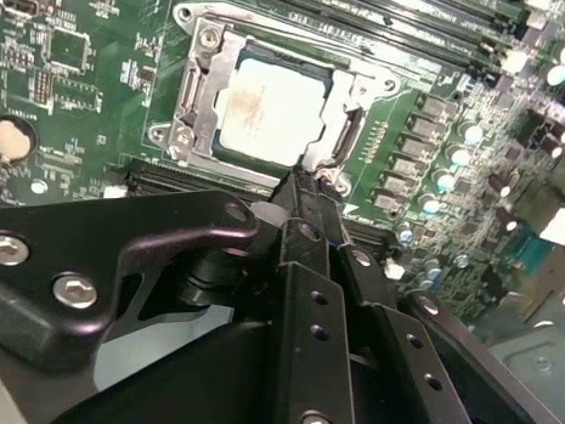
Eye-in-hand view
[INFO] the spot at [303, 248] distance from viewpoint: 0.11m
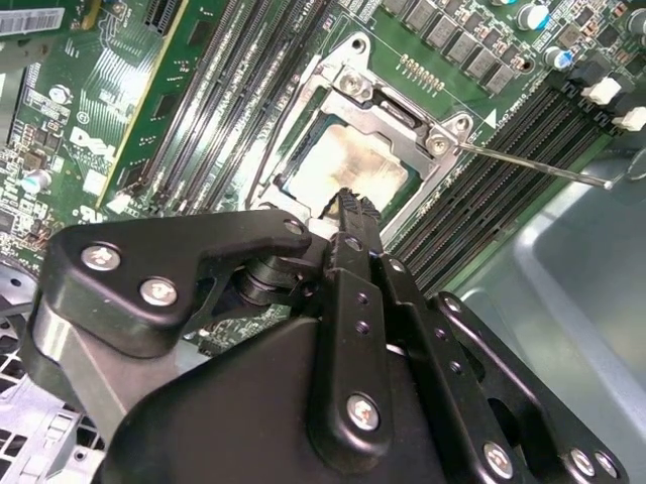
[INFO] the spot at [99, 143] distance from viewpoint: 0.18m
